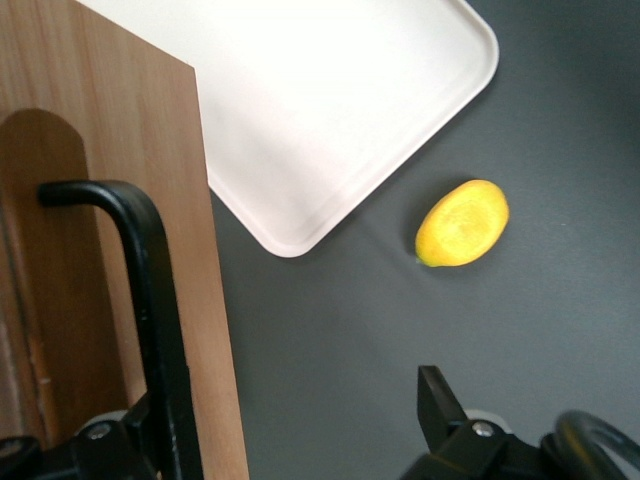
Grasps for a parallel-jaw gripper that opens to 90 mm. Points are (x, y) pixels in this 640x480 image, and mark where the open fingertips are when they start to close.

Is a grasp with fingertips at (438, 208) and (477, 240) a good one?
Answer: No

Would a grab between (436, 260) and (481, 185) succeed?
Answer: No

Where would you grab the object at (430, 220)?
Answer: [[426, 195], [490, 253]]

